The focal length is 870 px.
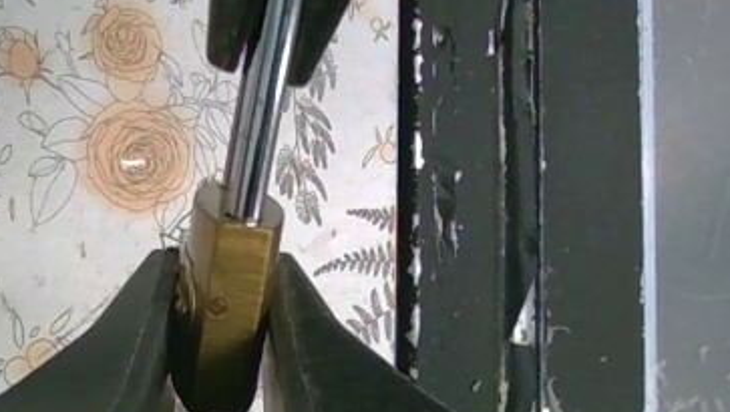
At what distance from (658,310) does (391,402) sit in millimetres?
362

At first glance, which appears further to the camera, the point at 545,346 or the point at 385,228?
the point at 545,346

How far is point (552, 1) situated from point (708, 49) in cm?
9.6

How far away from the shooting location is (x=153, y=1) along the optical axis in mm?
308

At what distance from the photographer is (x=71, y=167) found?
0.961 feet

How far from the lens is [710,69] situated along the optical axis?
0.44 m

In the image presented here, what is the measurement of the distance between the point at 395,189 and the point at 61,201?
0.13m

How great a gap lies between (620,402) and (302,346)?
338 mm

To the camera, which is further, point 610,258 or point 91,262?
point 610,258

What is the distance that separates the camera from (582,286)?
1.307 ft

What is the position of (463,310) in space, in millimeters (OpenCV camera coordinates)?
(39, 43, 372)

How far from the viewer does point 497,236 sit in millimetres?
380

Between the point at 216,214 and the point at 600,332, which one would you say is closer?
the point at 216,214

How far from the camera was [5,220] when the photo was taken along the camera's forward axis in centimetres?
28.2

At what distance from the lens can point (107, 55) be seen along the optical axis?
0.30 m

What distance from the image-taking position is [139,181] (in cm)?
30.5

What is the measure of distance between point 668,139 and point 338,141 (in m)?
0.17

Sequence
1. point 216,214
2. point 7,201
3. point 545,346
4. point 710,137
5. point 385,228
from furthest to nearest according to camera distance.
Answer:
1. point 710,137
2. point 545,346
3. point 385,228
4. point 7,201
5. point 216,214

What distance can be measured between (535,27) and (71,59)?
20.4 centimetres

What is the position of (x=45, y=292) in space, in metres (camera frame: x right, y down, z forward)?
(-0.111, 0.030, 0.289)

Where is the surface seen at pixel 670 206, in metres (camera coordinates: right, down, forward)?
(0.139, -0.001, 0.426)

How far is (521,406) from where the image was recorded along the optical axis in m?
0.39

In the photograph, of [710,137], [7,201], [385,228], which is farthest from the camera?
[710,137]
